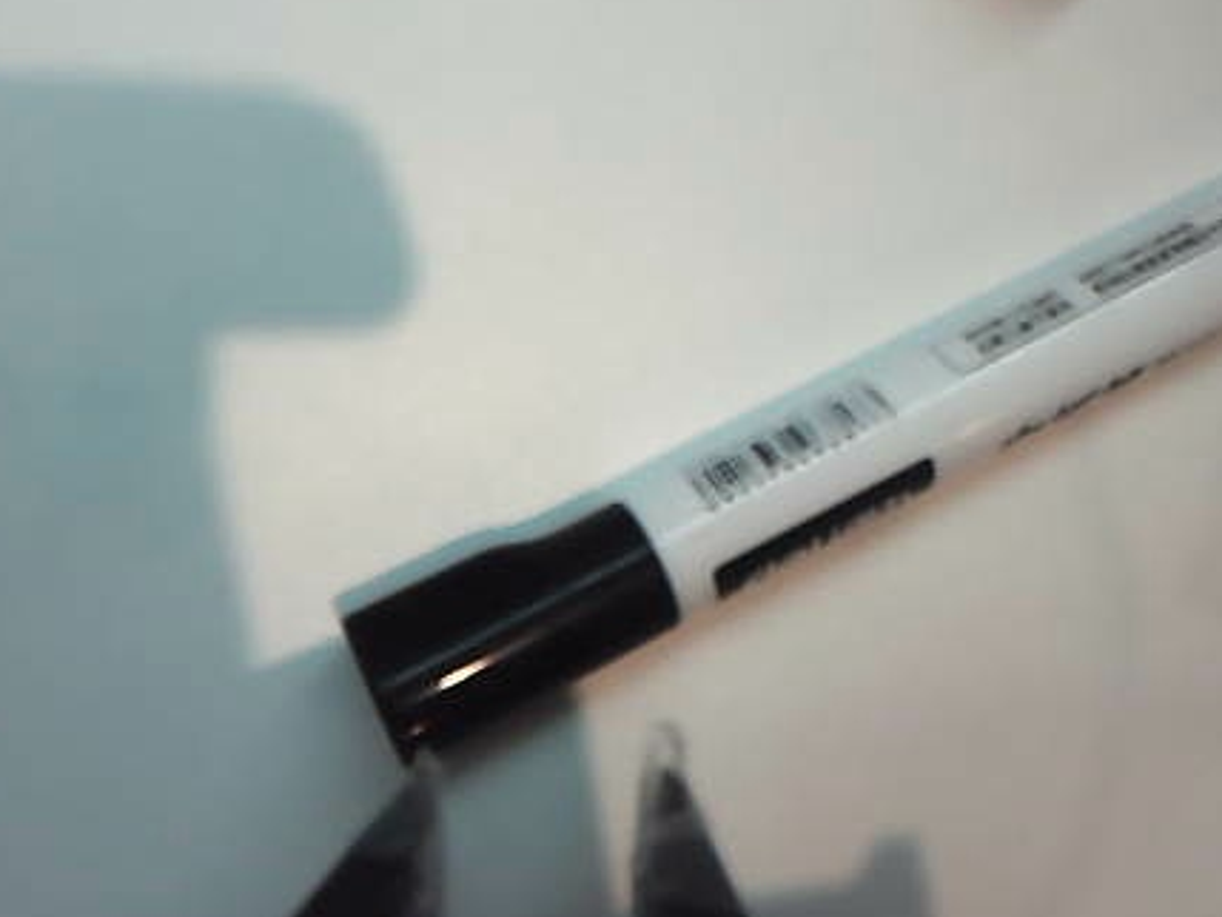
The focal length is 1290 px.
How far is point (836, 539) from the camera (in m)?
0.151
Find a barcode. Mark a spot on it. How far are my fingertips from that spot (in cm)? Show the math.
Where the fingertips would meet: pixel (544, 821), depth ≈ 9.5 cm
Barcode: pixel (833, 420), depth ≈ 14.2 cm
Forward = object depth − fingertip depth = 14.2 − 9.5 = 4.7 cm
Right of the fingertips ≈ 2.7 cm
Down from the fingertips ≈ -2.5 cm
Total distance = √(forward² + right² + down²) = √(4.7² + 2.7² + (-2.5)²) = 6.0 cm
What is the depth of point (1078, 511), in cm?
16.0
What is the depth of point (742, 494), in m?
0.136
